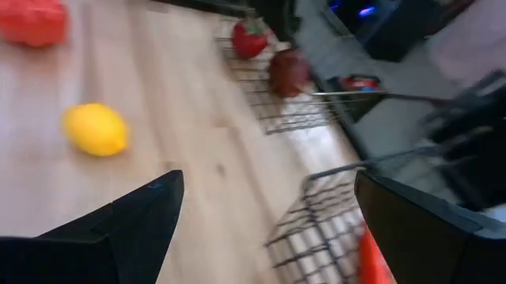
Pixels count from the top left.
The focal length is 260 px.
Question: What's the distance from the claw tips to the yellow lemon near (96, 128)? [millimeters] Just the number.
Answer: 224

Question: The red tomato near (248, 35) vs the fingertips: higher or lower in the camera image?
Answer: higher

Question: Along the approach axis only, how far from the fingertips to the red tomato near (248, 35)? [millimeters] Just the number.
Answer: 394

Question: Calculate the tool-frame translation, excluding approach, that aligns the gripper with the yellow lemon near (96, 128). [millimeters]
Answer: left by 167 and down by 23

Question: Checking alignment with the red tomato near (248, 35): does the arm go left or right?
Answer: left

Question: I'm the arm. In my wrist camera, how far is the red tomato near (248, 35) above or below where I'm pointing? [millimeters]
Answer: up by 69

